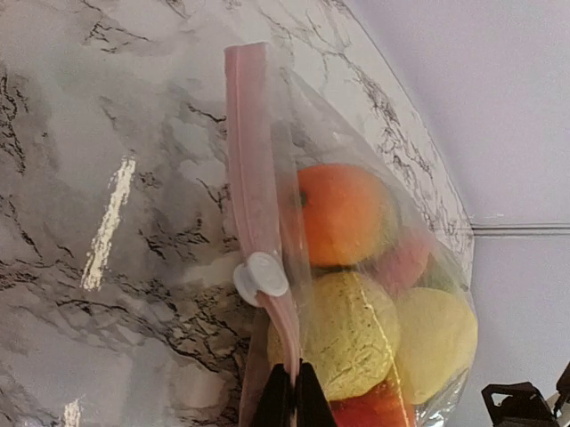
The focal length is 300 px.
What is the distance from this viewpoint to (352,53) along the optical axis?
25.7 cm

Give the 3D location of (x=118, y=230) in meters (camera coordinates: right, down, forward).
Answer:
(-0.070, 0.005, 0.109)

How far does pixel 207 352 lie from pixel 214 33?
0.17 m

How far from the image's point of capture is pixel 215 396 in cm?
14.0

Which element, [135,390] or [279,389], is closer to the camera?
[279,389]

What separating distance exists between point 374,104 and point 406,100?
0.375ft

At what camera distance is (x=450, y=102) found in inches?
15.81

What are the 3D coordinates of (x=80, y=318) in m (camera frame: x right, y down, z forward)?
(-0.083, 0.039, 0.095)

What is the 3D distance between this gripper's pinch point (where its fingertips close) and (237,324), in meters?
0.07

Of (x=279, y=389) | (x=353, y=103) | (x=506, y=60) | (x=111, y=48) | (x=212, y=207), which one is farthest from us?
(x=506, y=60)

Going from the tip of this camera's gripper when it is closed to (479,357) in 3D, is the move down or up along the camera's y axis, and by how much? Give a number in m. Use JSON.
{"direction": "down", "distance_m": 0.354}

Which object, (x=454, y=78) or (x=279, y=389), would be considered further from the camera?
(x=454, y=78)

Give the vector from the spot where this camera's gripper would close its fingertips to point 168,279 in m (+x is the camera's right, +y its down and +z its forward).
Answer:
(-0.056, -0.026, 0.033)

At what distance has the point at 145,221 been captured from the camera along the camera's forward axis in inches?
4.68

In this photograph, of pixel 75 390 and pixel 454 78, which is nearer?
pixel 75 390

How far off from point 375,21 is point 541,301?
0.86 m

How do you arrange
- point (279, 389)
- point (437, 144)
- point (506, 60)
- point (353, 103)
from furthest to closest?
point (437, 144) → point (506, 60) → point (353, 103) → point (279, 389)

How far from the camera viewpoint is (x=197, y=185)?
0.14 meters

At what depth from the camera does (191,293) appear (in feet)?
0.44

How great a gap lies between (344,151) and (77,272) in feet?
0.66

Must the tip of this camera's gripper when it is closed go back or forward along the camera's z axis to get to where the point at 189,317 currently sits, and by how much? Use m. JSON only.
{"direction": "forward", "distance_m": 0.040}

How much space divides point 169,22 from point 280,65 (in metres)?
0.08

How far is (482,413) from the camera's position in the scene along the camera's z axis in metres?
0.63

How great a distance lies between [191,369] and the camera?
0.430 feet

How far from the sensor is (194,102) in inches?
5.37

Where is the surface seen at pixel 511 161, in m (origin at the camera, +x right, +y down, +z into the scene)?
(0.446, -0.117, 0.486)

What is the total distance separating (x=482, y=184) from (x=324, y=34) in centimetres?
56.7
